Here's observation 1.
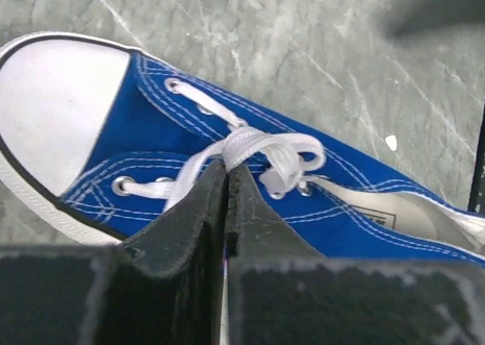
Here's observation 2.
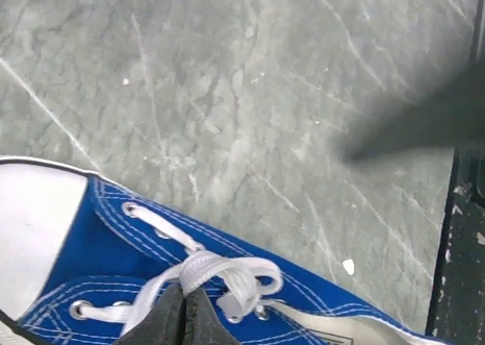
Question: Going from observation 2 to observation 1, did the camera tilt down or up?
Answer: Down.

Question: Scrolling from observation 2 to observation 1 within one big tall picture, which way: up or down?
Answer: Down.

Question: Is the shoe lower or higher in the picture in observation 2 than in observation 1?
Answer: Lower.

